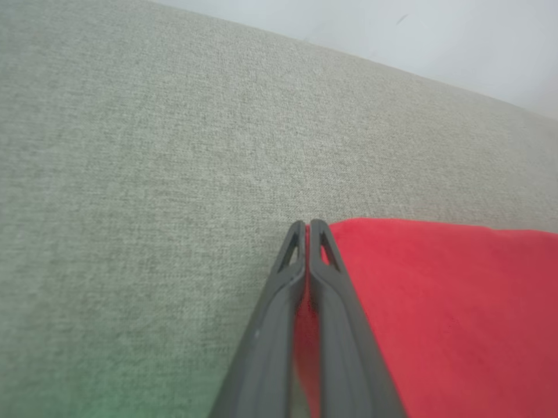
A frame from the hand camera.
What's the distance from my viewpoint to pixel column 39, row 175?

0.108m.

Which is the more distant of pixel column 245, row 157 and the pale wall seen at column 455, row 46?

The pale wall seen at column 455, row 46.

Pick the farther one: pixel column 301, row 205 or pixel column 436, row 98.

Pixel column 436, row 98.

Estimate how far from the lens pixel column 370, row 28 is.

0.392m.

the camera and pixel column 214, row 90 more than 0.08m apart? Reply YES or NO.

YES.

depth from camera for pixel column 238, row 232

0.116m.

